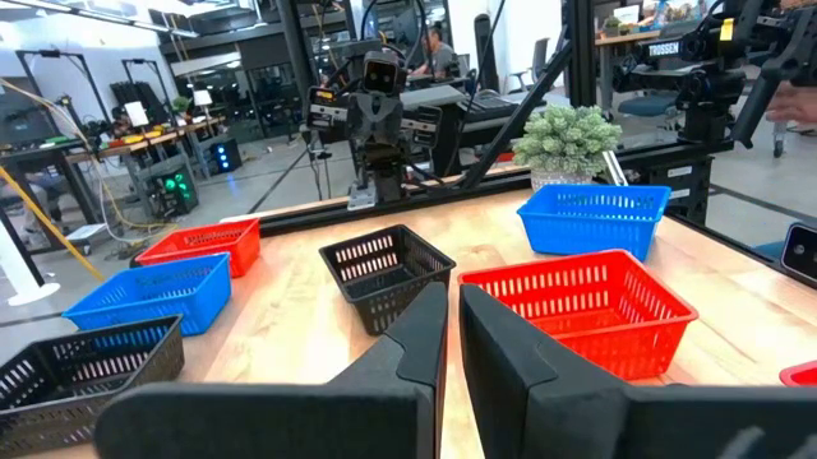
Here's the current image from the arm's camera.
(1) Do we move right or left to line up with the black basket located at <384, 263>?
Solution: left
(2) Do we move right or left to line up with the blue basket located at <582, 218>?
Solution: right
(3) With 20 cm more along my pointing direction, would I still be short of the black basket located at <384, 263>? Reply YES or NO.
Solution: YES
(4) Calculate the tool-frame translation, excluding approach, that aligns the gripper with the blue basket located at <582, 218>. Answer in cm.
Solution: right by 17.5, then down by 8.4
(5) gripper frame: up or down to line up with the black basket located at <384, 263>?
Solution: down
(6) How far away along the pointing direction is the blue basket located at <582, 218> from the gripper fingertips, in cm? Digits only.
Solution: 33.4
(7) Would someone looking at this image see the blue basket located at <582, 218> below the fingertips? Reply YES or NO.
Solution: NO
